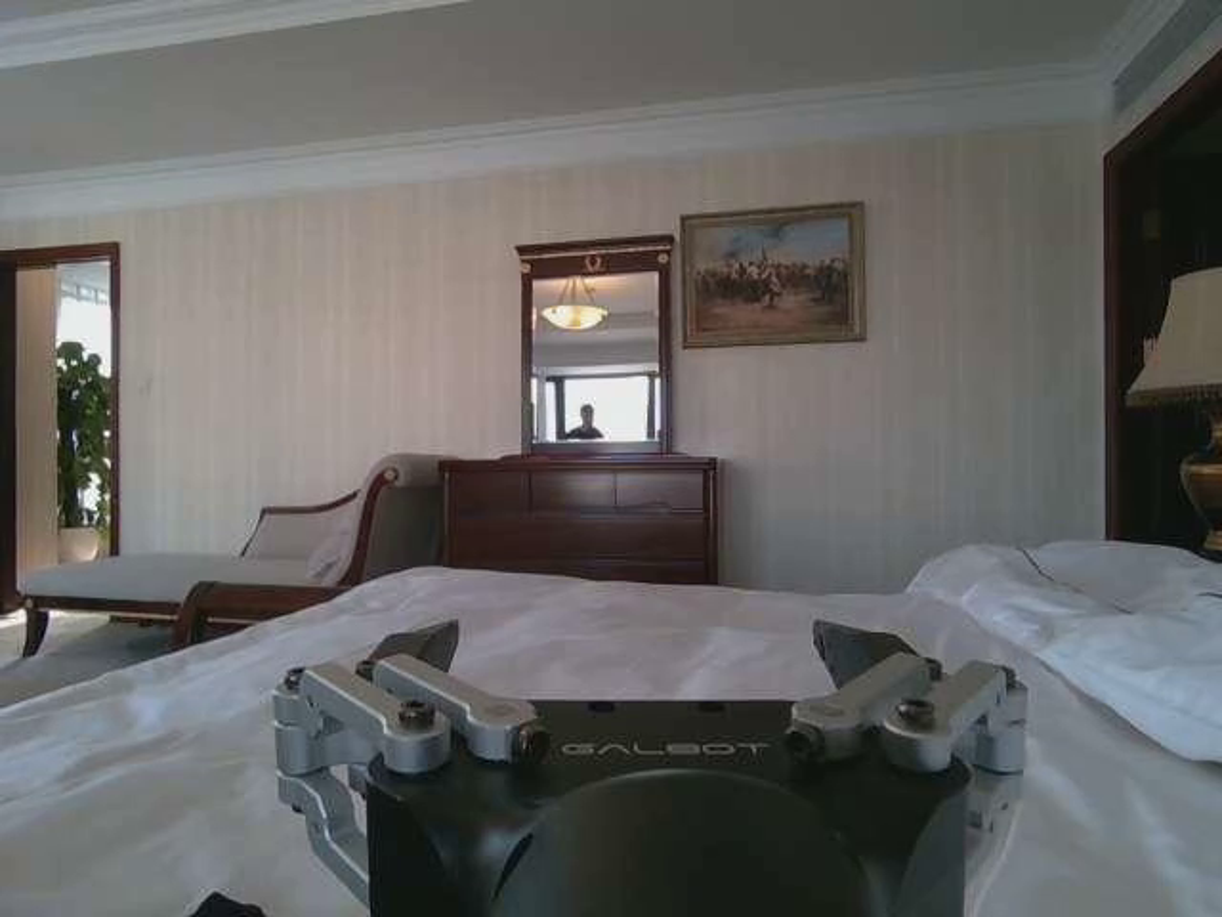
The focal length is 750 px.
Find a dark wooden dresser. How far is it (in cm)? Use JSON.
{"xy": [608, 516], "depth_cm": 297.5}
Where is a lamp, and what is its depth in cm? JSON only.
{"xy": [575, 314], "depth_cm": 345.3}
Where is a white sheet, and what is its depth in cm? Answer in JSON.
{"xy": [138, 772], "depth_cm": 52.3}
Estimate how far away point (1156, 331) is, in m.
2.828
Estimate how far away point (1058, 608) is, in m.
0.937
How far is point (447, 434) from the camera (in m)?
3.633
